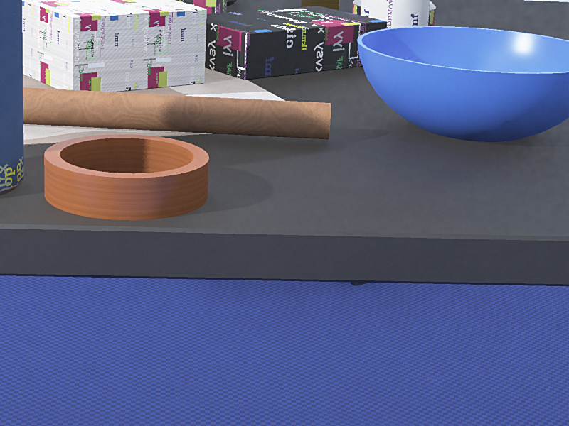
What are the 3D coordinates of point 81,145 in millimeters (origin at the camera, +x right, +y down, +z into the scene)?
(-119, -40, 747)

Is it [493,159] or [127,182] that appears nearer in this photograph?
[127,182]

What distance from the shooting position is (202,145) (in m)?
0.845

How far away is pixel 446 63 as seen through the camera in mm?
995

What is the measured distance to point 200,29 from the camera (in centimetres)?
101.2

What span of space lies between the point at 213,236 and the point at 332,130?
0.246m

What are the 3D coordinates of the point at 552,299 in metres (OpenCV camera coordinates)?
(0.568, 0.184, 2.689)

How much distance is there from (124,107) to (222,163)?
0.094 metres

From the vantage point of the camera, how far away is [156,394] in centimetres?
216.3

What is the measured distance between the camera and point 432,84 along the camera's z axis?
84.7 cm

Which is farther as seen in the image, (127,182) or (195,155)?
(195,155)

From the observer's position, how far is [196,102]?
2.821 feet

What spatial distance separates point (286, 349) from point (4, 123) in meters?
1.702

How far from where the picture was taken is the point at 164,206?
693 mm

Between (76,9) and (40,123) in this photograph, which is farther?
(76,9)

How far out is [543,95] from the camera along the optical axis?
84.4 cm

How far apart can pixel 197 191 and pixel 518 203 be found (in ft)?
0.637
